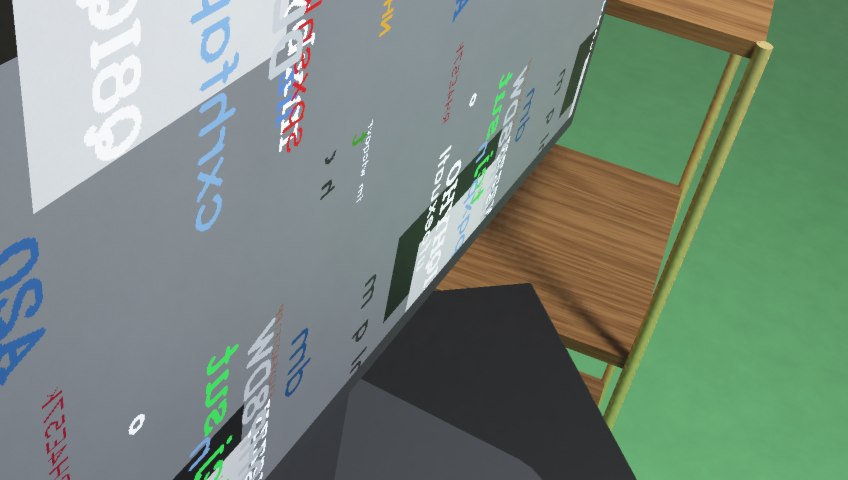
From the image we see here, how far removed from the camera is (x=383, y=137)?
31.6 cm

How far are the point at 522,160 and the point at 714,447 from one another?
1.36 m

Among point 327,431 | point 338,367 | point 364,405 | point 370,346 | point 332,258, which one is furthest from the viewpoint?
point 364,405

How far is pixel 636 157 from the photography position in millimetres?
2396

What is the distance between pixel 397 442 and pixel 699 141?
68.4 centimetres

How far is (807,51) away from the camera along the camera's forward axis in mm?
2992

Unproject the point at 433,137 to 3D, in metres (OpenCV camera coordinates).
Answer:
(0.003, -0.036, 0.361)

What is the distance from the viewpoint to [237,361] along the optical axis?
0.936 feet

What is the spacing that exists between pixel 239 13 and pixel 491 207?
0.942ft

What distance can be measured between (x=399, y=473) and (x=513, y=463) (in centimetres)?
6.0

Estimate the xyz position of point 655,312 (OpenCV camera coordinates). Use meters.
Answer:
(0.195, 0.061, 0.866)

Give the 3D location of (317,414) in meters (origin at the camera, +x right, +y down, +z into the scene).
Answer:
(-0.039, 0.063, 0.373)

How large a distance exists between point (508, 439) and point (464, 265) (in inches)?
17.02

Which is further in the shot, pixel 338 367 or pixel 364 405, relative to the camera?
pixel 364 405

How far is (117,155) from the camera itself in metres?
0.19

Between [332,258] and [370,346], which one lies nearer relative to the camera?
[332,258]

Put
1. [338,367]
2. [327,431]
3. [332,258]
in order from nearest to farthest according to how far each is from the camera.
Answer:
[332,258] → [338,367] → [327,431]

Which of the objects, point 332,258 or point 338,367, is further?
point 338,367

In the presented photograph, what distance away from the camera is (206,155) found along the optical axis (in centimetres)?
22.2

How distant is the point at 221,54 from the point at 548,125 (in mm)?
333

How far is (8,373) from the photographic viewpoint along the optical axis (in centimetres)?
19.0

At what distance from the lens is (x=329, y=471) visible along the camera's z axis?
460 millimetres

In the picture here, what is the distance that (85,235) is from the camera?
0.19 metres
